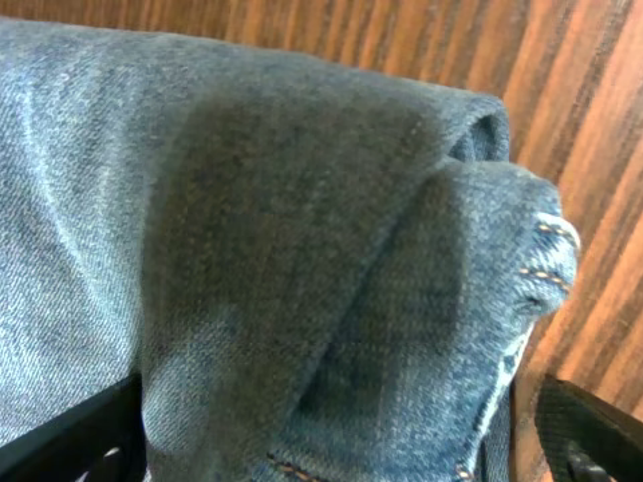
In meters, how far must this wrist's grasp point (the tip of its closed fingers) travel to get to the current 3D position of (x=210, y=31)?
0.09

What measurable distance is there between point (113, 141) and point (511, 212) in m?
0.06

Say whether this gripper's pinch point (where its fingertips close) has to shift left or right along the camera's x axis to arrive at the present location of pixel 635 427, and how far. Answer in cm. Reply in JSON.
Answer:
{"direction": "right", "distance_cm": 4.4}

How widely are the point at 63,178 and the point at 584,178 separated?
0.312 feet

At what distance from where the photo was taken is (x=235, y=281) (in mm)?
68

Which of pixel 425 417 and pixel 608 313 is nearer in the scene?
pixel 425 417

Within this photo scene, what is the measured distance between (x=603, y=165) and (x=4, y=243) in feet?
0.38

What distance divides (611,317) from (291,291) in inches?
2.59

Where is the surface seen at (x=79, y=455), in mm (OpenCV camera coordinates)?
(-38, 34, 72)

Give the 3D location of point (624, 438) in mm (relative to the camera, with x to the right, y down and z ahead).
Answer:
(48, 31, 65)

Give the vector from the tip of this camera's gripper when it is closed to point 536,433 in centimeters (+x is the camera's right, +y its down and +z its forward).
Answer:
(4.2, 0.9, 0.1)

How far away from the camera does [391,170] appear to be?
0.06 m

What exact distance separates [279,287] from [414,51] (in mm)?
54

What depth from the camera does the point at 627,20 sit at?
0.230ft

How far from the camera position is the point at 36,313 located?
9.1cm

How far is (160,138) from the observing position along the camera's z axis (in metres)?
0.07

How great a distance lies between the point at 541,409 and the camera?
92 millimetres

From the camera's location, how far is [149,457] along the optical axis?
0.273 ft

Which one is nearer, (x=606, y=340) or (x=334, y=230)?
(x=334, y=230)

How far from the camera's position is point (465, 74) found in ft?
0.27

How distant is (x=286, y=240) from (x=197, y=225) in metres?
0.01

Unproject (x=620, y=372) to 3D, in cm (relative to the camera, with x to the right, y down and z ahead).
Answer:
(6.2, 2.7, 8.5)

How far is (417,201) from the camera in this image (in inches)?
2.32
